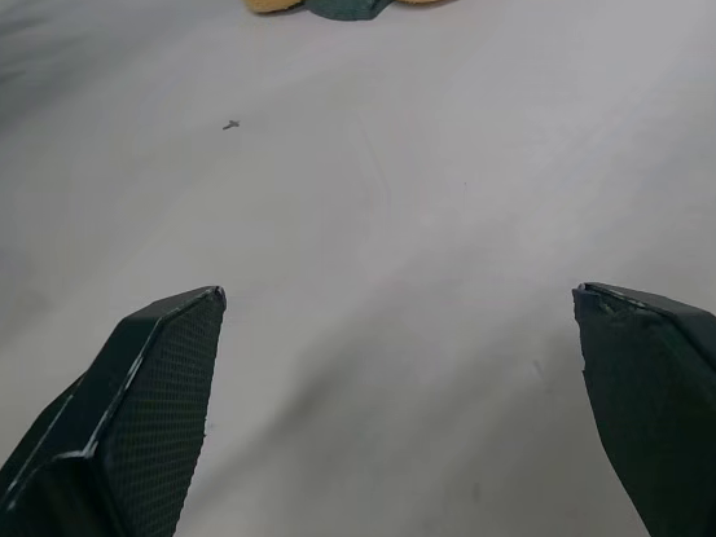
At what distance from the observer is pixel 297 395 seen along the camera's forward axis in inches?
5.77

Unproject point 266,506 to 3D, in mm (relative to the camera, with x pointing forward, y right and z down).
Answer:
(126, -22, 58)

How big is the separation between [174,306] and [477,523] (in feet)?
0.267

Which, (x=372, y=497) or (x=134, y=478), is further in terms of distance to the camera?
(x=372, y=497)

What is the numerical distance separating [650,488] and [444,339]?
78mm

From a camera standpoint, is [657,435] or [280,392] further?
[280,392]

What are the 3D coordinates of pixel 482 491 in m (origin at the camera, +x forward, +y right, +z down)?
(0.119, 0.029, 0.051)

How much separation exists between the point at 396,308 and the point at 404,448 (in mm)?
43

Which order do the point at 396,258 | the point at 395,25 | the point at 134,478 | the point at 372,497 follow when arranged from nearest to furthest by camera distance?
the point at 134,478, the point at 372,497, the point at 396,258, the point at 395,25

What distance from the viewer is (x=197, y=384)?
8.6 cm

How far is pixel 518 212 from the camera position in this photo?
173 millimetres

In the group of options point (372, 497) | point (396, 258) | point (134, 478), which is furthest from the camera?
point (396, 258)

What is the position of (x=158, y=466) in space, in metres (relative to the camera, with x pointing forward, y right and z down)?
(0.069, -0.027, 0.027)

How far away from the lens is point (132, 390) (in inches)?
2.52

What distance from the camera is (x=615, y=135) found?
7.36 inches

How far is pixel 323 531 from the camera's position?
0.120 metres

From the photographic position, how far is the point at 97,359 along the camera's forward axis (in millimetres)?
68

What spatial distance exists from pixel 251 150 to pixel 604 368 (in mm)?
174

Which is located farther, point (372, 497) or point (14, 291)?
point (14, 291)

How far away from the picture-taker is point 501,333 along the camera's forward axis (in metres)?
0.147

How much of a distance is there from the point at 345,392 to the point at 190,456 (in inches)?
2.66

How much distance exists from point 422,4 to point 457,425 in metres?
0.228

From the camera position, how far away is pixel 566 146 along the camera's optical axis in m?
0.188
